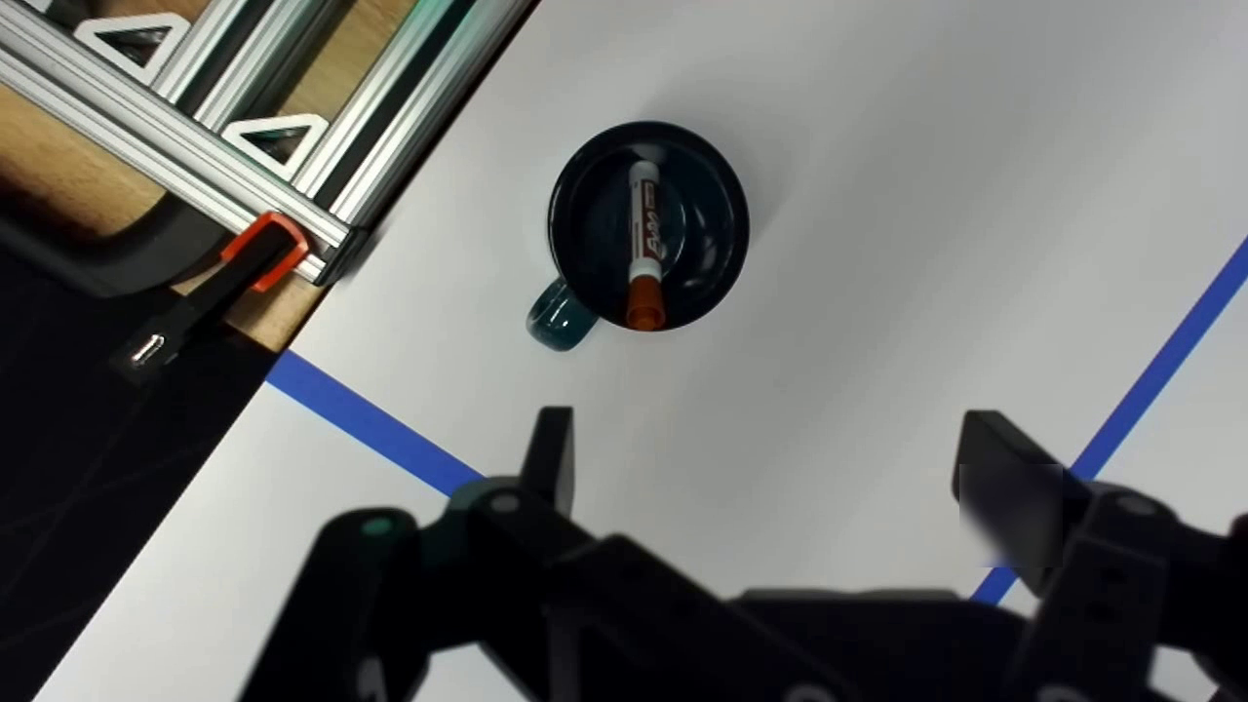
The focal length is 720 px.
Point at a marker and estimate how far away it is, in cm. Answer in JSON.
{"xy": [643, 318], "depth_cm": 34.6}
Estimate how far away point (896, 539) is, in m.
0.520
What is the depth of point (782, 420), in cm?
48.8
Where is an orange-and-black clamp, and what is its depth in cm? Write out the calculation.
Location: (266, 252)
Opposite edges: (126, 377), (296, 224)
Size in pixels = sqrt((296 - 126)^2 + (377 - 224)^2) = 229 px
Actual size ≈ 10.7 cm
Depth = focal length * actual size / size in pixels = 720 * 10.7 / 229 = 33.6 cm
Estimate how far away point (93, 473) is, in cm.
41.0
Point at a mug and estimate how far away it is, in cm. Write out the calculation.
Location: (704, 215)
Opposite edges: (547, 224), (743, 263)
Size in pixels = sqrt((743 - 547)^2 + (263 - 224)^2) = 200 px
Actual size ≈ 10.2 cm
Depth = focal length * actual size / size in pixels = 720 * 10.2 / 200 = 36.7 cm
